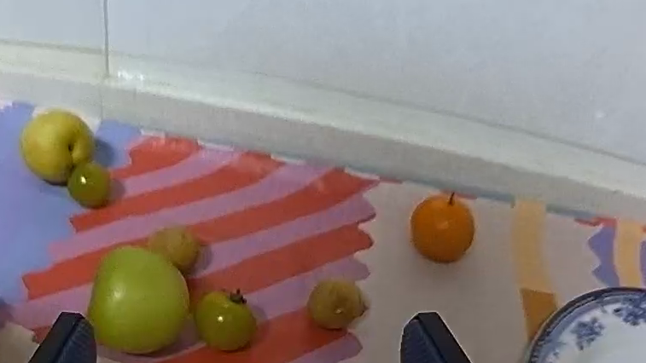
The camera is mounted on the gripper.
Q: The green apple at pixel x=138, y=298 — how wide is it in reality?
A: 4.3 centimetres
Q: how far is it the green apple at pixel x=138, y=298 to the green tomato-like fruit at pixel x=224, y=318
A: 4.1 centimetres
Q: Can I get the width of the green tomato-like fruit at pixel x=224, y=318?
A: 2.6 centimetres
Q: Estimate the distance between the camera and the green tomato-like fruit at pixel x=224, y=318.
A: 23.2 centimetres
